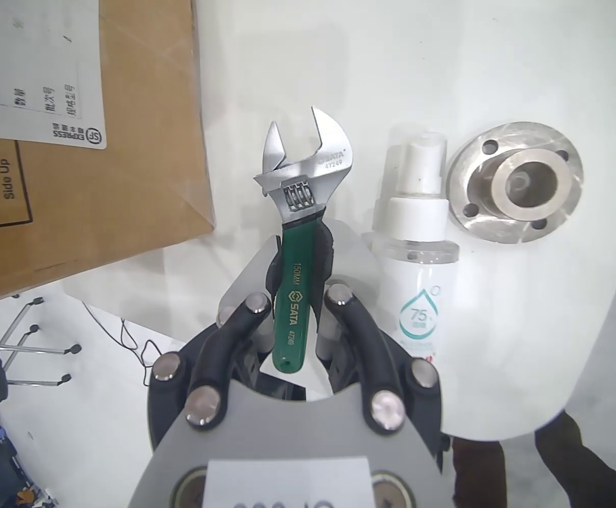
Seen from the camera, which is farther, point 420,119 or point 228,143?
point 228,143

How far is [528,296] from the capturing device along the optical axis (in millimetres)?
123

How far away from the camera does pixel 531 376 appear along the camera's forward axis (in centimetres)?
13.2

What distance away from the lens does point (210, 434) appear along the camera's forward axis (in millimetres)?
54

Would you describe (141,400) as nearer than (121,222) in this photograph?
No

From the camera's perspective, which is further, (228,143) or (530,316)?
(228,143)

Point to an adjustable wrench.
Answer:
(301, 221)

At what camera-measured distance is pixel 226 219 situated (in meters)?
0.176

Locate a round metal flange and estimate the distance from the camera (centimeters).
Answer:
[516,181], 10.2 centimeters

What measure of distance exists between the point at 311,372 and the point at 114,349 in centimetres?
172.9

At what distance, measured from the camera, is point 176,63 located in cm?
13.6

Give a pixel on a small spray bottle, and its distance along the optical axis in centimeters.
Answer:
(417, 266), 10.2 centimeters

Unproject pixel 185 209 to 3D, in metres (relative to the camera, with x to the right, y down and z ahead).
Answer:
(-0.080, -0.028, 0.153)

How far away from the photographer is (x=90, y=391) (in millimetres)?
1623

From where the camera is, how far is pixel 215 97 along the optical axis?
0.154 metres

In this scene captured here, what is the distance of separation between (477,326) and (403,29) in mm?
161

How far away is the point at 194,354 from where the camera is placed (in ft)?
0.251

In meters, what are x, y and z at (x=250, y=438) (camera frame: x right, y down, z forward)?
(-0.013, 0.041, 0.054)

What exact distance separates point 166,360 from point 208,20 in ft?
0.653

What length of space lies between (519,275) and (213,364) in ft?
0.478
